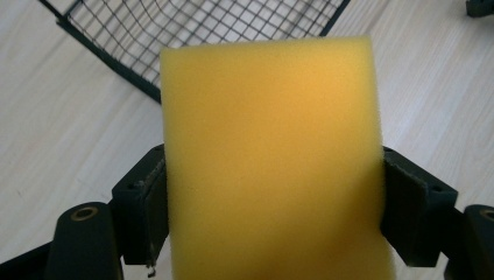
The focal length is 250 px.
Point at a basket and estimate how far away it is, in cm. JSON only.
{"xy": [124, 29], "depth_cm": 24.3}
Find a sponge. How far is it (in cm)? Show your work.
Position in the image: (273, 148)
Endpoints: (167, 169), (381, 157)
Size in pixels = √((381 - 167)² + (169 - 157)²) = 214 px
Actual size ≈ 7.0 cm
Depth = focal length · actual size / size in pixels = 250 · 7.0 / 214 = 8.2 cm
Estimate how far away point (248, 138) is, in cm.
7.8
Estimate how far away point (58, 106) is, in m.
0.23
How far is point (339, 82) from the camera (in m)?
0.08
